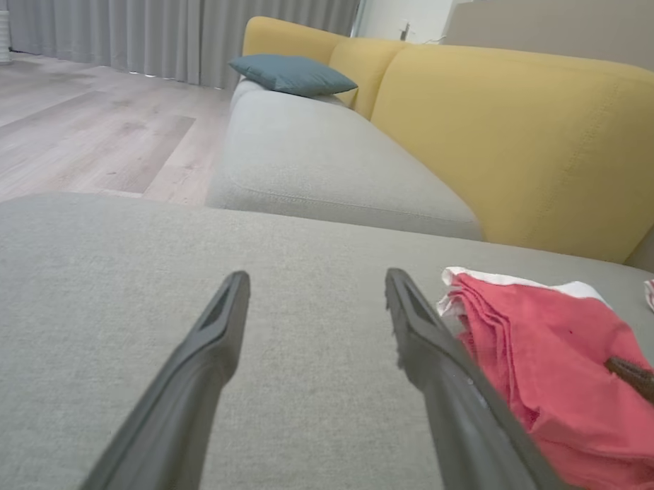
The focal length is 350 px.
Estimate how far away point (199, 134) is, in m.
1.93
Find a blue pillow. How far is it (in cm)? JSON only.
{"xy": [290, 74], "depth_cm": 154.9}
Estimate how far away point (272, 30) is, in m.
2.51
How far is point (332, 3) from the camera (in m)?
3.16
